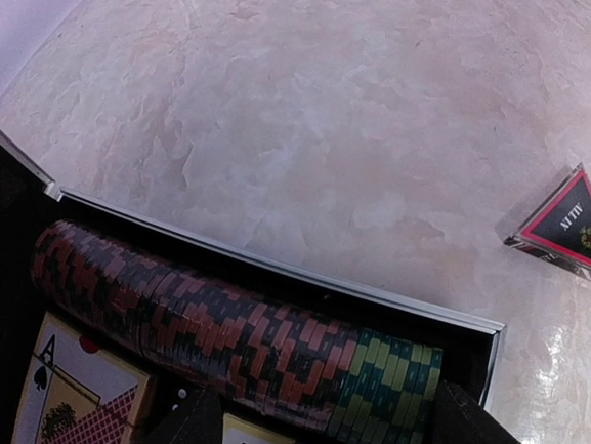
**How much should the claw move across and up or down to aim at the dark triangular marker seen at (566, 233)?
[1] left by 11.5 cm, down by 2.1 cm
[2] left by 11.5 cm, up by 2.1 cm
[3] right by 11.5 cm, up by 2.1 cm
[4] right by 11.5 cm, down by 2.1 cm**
3

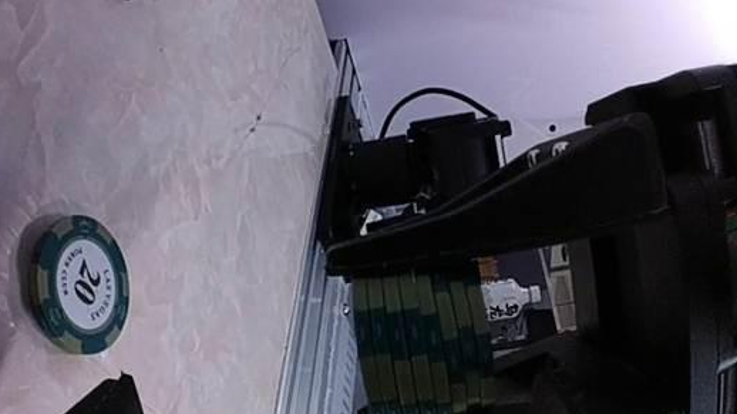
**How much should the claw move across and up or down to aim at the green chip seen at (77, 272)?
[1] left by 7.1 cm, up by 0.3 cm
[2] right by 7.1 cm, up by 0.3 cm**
1

